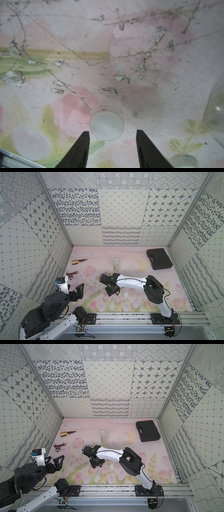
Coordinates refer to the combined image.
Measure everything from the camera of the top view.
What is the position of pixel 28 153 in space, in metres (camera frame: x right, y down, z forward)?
(-0.131, 0.100, 0.149)

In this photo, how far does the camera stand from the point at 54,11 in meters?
0.079

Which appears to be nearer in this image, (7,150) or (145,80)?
(145,80)

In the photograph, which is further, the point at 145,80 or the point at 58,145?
the point at 58,145

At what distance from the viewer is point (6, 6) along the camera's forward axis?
80mm

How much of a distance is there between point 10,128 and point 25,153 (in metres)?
0.047

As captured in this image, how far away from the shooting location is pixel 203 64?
86 millimetres

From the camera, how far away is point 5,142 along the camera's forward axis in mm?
144

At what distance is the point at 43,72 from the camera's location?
0.325 feet

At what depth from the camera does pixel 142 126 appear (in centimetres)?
11.6

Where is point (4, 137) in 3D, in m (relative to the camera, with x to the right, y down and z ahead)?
(-0.158, 0.074, 0.140)

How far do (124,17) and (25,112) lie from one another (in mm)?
154

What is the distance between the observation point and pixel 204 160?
5.14 inches

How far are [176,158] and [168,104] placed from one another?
0.269ft

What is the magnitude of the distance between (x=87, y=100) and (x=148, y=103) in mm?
69

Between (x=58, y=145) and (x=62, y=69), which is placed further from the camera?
(x=58, y=145)

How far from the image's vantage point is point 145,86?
0.098 m
